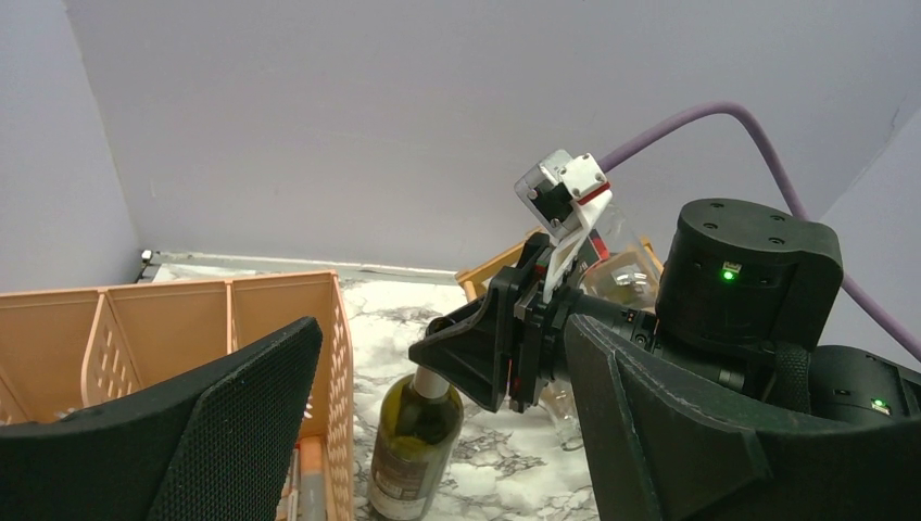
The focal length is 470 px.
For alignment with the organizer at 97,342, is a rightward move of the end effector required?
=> nope
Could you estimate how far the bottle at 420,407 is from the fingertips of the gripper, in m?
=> approximately 0.257 m
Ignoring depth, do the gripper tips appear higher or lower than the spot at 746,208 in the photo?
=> lower
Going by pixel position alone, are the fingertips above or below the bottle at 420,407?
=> above
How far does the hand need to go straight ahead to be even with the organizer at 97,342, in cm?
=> approximately 7.6 cm
